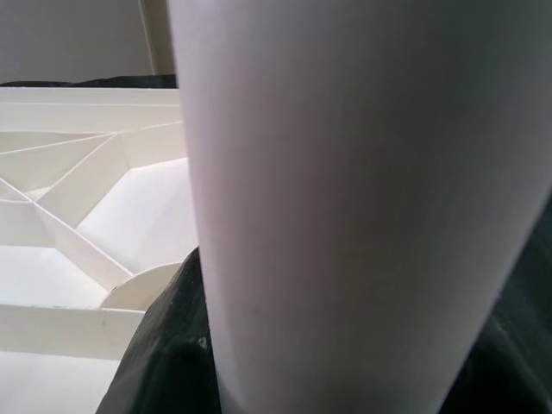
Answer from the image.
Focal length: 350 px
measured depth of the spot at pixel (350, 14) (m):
0.037
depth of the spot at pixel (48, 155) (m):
0.245
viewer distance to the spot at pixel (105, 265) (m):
0.159
